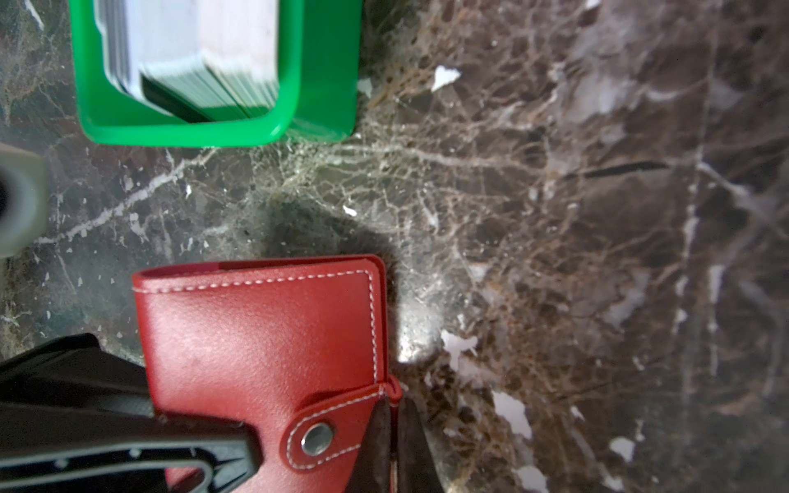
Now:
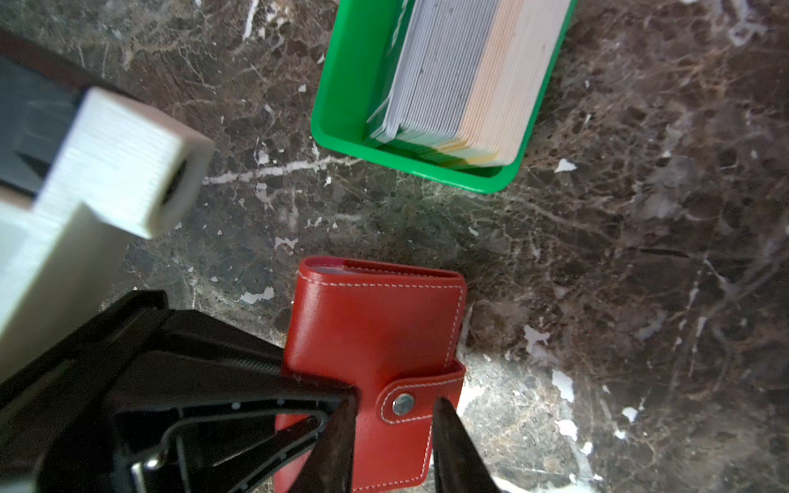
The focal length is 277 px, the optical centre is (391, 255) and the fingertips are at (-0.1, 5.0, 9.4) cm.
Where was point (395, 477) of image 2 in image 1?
out of view
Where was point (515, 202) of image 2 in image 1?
[391, 153]
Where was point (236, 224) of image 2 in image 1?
[123, 267]
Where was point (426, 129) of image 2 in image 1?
[165, 67]
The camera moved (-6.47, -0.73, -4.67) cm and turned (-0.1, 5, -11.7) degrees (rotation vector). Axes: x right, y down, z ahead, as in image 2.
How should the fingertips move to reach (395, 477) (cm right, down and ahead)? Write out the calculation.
In image 1: out of view, so can't triangulate
Depth ~ 12.9 cm
Right of the camera ~ 0.2 cm
Down from the camera ~ 9.7 cm
From the fingertips = (right, down, depth) - fingertips = (0.2, 9.7, 12.9) - (-0.1, 5.0, 9.4) = (0.3, 4.7, 3.5) cm
Between the fingers? no
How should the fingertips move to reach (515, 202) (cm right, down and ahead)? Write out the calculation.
In image 1: (391, 153)
Lens distortion: small
Corrected for the turn = (391, 153) rotated by (0.1, -5, 11.7) degrees = (388, 152)
Parallax in x = 388 - 515 = -127 px
Pixels from centre = 388 - 391 = -3 px
Depth = (focal length * move right - pixels from centre * move ahead) / parallax = (277 * (-6.47) - (-3) * (-4.67)) / (-127) = (-1792.19 - 14.01) / (-127) = -1806.2 / (-127) = 14.2 cm
Right of the camera = (x - centre x) * depth / focal length = (515 - 391) * 14.2 / 277 = 6.4 cm
Down from the camera = (y - centre y) * depth / focal length = (202 - 255) * 14.2 / 277 = -2.7 cm
From the fingertips = (right, down, depth) - fingertips = (6.4, -2.7, 14.2) - (-0.1, 5.0, 9.4) = (6.5, -7.7, 4.8) cm
Between the fingers? no
